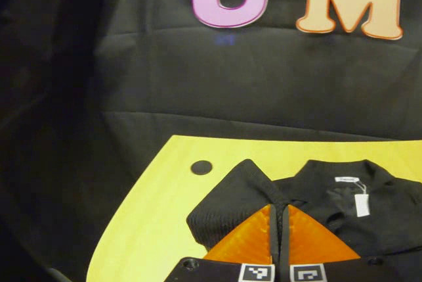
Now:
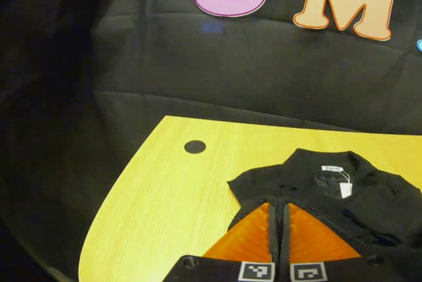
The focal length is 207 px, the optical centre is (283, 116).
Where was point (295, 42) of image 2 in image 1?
[301, 49]
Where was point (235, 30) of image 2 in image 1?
[238, 41]
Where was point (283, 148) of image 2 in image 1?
[295, 162]
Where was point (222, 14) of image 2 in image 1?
[223, 26]
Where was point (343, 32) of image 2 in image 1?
[351, 34]
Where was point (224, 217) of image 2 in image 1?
hidden
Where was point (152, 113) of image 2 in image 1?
[162, 131]
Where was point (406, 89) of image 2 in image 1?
out of view
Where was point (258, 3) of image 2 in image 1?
[258, 11]
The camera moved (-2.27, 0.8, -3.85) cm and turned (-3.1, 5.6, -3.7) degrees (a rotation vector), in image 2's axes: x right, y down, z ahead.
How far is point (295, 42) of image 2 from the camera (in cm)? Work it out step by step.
Match in image 1: (301, 49)
Lens distortion: too large to triangulate
Depth ≈ 59.8 cm
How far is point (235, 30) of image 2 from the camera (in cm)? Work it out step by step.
Match in image 1: (238, 41)
Lens distortion: too large to triangulate
Depth ≈ 58.1 cm
